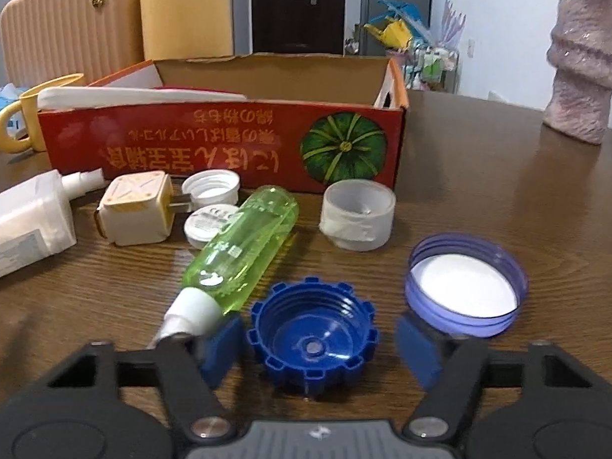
Operator: The pale purple lid and the white round disc: which one is nearer to the camera?
Robot: the pale purple lid
Operator: Which is the more distant of the green spray bottle and the cream plug adapter?
Robot: the cream plug adapter
Operator: Could you check which is nearer to the camera, the dark blue toothed cap or the frosted cup?
Robot: the dark blue toothed cap
Operator: the frosted cup, width
Robot: roughly 44 millimetres
